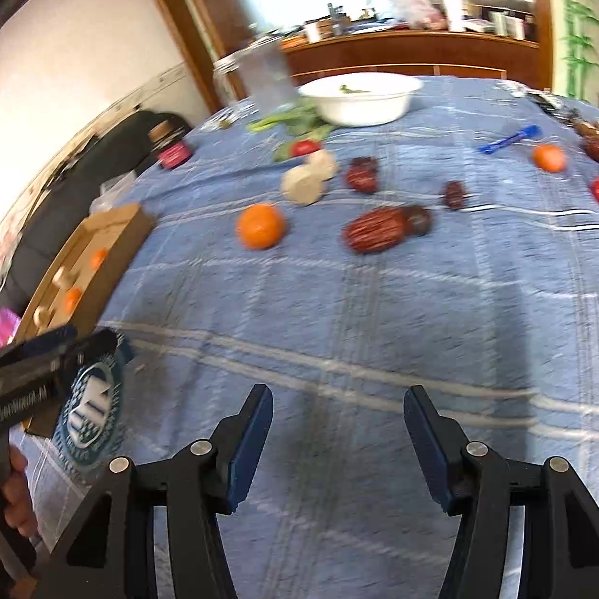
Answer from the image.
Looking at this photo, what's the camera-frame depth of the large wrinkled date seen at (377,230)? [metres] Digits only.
0.184

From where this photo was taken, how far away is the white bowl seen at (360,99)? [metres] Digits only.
0.259

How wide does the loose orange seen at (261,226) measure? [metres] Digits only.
0.039

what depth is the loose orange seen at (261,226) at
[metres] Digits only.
0.207

